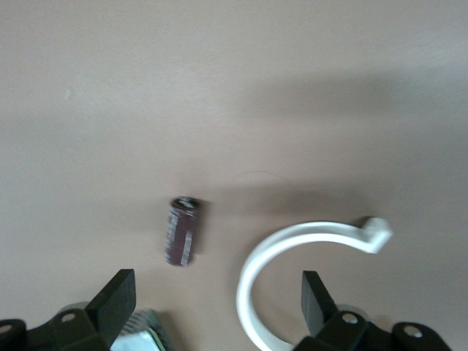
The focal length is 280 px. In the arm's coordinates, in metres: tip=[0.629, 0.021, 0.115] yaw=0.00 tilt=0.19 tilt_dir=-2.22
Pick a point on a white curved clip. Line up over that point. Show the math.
White curved clip: at (369, 238)
Going straight down, the gripper lands at: (240, 212)
Error right in the picture ~ 0.118 m
Error up in the picture ~ -0.015 m
Picture right, in the arm's axes = (cos(yaw), sin(yaw)) = (cos(0.00), sin(0.00)) = (1.000, 0.000)
Picture up, in the arm's axes = (-sin(yaw), cos(yaw)) = (0.000, 1.000)
Move = error right * picture right + error up * picture up = 0.118 * (1.000, 0.000) + (-0.015) * (0.000, 1.000) = (0.118, -0.015) m
New position = tip + move = (0.629, 0.021) + (0.118, -0.015) = (0.747, 0.006) m
Distance to move = sqrt(0.118**2 + (-0.015)**2) = 0.119 m
Already lined up (within 0.02 m)? 0.119 >= 0.02, so no
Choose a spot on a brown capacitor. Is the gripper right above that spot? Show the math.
Brown capacitor: at (184, 211)
Going straight down, the gripper lands at: (240, 212)
Error right in the picture ~ -0.048 m
Error up in the picture ~ 0.008 m
Picture right, in the arm's axes = (cos(yaw), sin(yaw)) = (cos(0.00), sin(0.00)) = (1.000, 0.000)
Picture up, in the arm's axes = (-sin(yaw), cos(yaw)) = (0.000, 1.000)
Move = error right * picture right + error up * picture up = -0.048 * (1.000, 0.000) + 0.008 * (0.000, 1.000) = (-0.048, 0.008) m
New position = tip + move = (0.629, 0.021) + (-0.048, 0.008) = (0.581, 0.029) m
Distance to move = sqrt((-0.048)**2 + 0.008**2) = 0.049 m
Lined up (within 0.02 m)? 0.049 >= 0.02, so no
